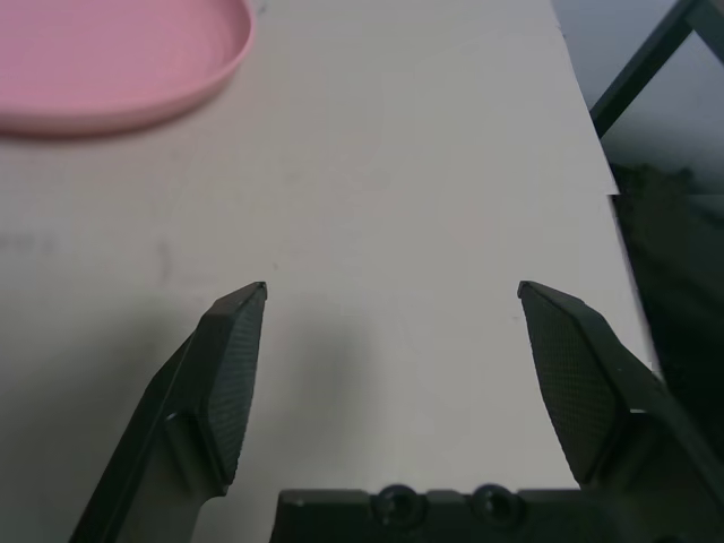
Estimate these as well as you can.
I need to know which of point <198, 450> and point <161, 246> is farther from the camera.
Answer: Looks like point <161, 246>.
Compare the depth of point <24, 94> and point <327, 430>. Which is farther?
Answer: Point <24, 94> lies farther out.
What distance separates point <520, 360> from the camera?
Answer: The camera is 19.9 cm from point <520, 360>.
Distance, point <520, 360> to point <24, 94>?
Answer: Straight line: 25.6 cm.
